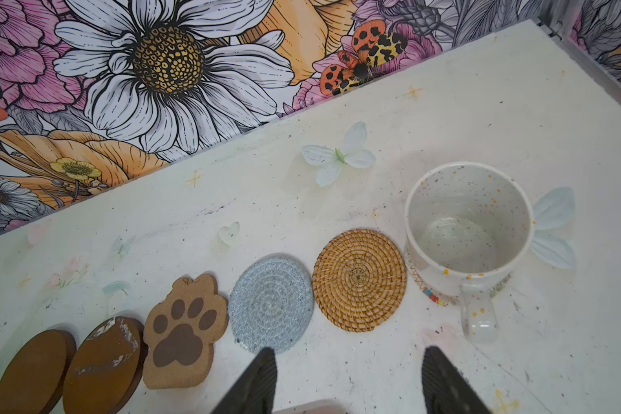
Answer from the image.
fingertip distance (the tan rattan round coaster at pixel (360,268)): 8 inches
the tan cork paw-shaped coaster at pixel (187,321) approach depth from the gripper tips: 7 inches
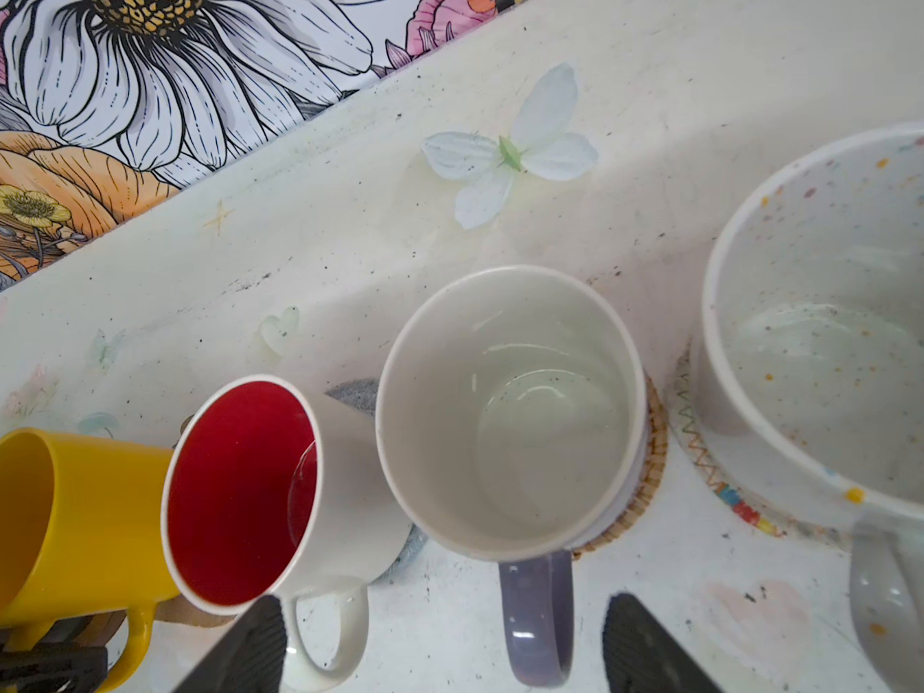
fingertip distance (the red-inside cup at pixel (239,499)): 7 inches
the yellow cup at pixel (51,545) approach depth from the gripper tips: 3 inches
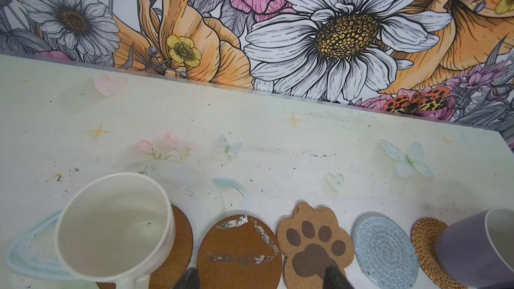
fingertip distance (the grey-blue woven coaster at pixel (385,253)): 12 inches
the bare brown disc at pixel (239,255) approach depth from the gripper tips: 5 inches
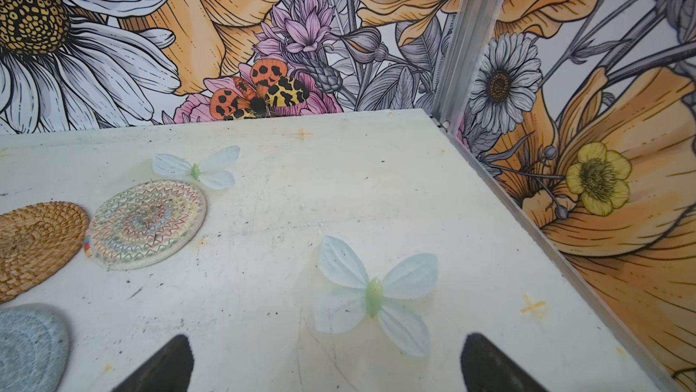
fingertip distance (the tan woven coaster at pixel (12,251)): 12 inches
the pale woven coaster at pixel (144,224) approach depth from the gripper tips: 6 inches
